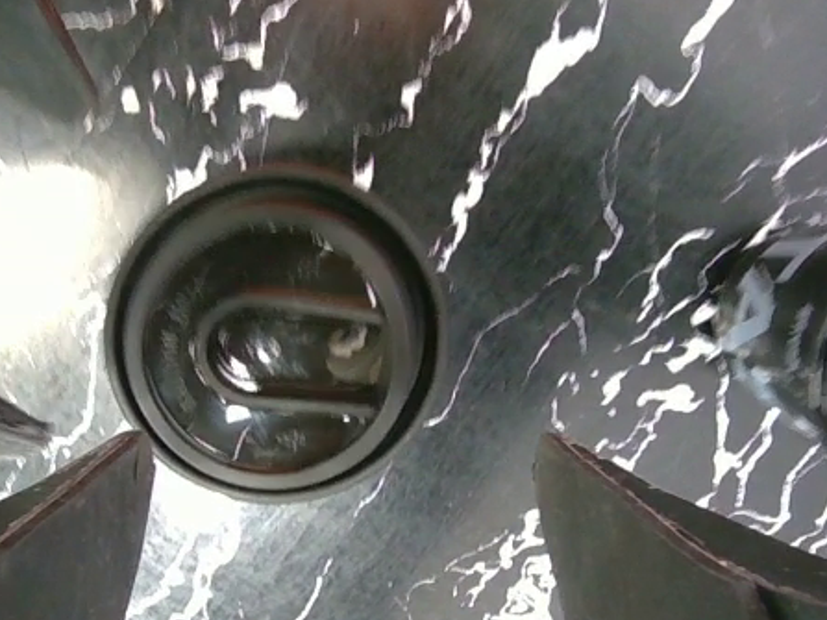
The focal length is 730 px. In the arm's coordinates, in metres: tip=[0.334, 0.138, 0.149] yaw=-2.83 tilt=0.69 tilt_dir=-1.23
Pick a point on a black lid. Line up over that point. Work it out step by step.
Black lid: at (274, 311)
Where the gripper would land: (345, 409)
Offset right in the image ≈ -0.016 m
Offset up in the image ≈ 0.024 m
Image right, in the arm's axes = (cos(yaw), sin(yaw)) = (cos(-2.83), sin(-2.83)) = (-0.952, -0.307)
Image up, in the arm's axes = (-sin(yaw), cos(yaw)) = (0.307, -0.952)
Move = offset right * image right + offset up * image up = -0.016 * (-0.952, -0.307) + 0.024 * (0.307, -0.952) = (0.023, -0.018) m
Target = tip + move = (0.334, 0.138) + (0.023, -0.018) = (0.357, 0.120) m
Length of the move = sqrt(0.023^2 + (-0.018)^2) = 0.029 m
Lined up before the move (within 0.02 m)? 0.029 >= 0.02, so no
